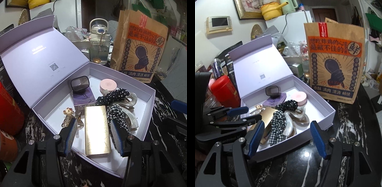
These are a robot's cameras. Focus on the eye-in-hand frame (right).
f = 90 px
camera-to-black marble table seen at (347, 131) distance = 0.176 m
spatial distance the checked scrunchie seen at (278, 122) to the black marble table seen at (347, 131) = 0.183 m
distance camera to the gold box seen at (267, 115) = 0.232 m
